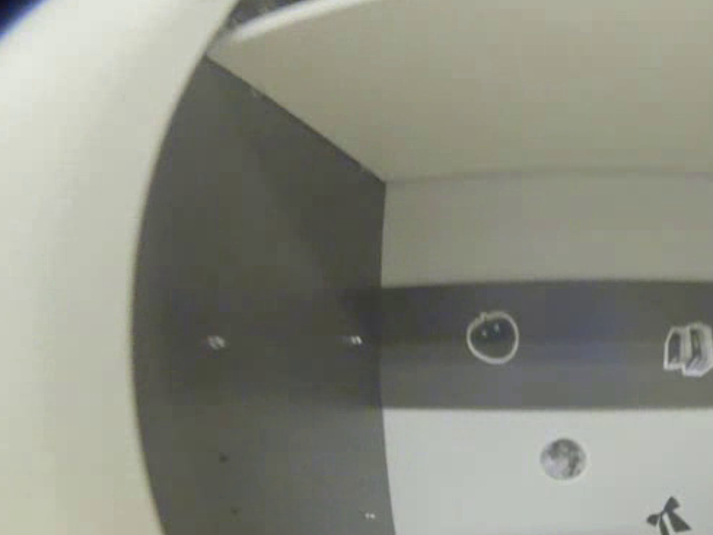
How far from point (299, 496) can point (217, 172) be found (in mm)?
227

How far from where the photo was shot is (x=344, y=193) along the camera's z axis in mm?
377

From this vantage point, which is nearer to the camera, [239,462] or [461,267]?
[239,462]

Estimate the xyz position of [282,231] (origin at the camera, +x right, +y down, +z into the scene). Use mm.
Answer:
(-50, -28, 305)

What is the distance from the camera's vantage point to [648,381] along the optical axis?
0.30 metres

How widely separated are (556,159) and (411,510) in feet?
1.22

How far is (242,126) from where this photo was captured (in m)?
0.27

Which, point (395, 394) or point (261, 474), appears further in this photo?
point (395, 394)

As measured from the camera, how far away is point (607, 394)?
314mm

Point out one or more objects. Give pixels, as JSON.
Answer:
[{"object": "open shoe cabinet", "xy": [633, 108]}]

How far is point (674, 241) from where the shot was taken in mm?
316

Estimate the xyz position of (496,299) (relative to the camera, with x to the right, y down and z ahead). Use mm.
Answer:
(114, 29, 367)

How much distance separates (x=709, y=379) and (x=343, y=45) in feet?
1.25

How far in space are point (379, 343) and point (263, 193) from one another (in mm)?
190

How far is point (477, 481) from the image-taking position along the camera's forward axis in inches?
13.47

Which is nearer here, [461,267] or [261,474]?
[261,474]

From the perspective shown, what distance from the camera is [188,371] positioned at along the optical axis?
0.22 meters

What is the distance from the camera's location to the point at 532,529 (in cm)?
31.3
